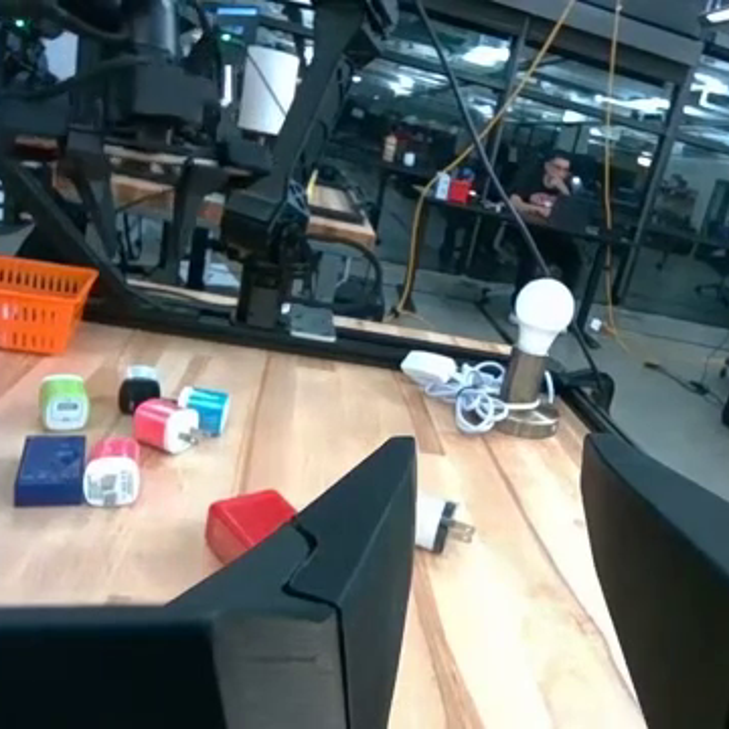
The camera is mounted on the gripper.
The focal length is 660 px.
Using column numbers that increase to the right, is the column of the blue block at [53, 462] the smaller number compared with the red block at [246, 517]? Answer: yes
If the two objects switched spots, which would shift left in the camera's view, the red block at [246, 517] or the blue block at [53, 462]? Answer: the red block
